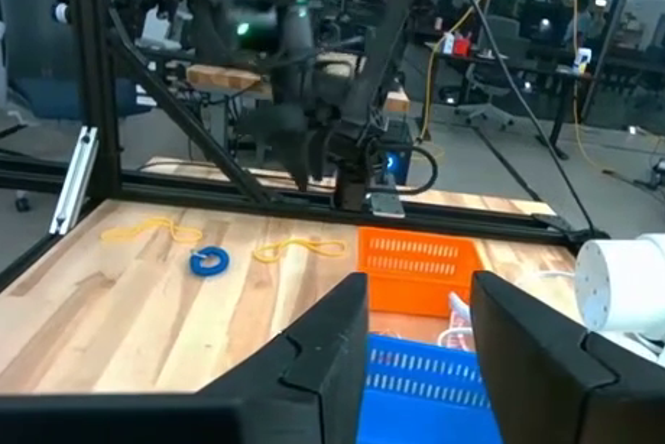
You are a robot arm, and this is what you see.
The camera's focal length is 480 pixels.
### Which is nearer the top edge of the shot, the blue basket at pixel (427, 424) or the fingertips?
the fingertips

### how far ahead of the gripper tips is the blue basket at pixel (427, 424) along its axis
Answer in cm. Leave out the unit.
22.6

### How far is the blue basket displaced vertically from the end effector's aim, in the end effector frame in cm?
25.5 down

